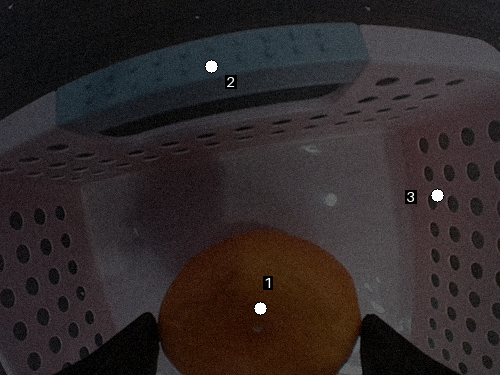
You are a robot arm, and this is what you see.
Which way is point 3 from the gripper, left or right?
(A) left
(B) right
B
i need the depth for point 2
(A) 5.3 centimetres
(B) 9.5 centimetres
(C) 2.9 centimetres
A
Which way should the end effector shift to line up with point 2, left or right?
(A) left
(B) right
A
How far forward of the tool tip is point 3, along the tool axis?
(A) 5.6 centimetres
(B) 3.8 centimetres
B
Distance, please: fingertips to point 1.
1.7 centimetres
